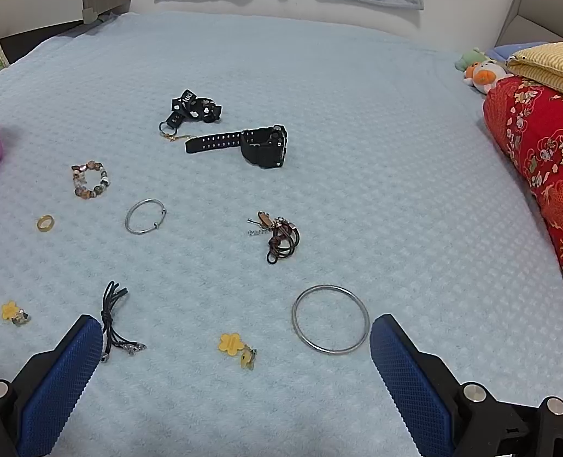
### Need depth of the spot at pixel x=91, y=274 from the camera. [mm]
About 285 millimeters.

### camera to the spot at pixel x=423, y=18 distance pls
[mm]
About 1227 millimeters.

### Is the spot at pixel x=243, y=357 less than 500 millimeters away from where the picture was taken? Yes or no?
Yes.

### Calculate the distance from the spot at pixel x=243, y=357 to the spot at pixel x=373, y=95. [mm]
About 634 millimeters.

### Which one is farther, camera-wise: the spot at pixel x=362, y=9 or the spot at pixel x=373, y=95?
The spot at pixel x=362, y=9.

